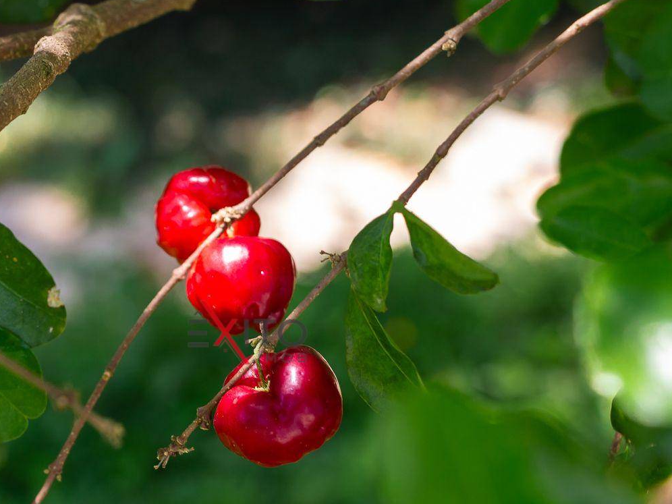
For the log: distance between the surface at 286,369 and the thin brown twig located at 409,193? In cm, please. 3.7 centimetres
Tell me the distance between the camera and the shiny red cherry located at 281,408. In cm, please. 21.5 centimetres
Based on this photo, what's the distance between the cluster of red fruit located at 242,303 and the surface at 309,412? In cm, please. 2.1 centimetres
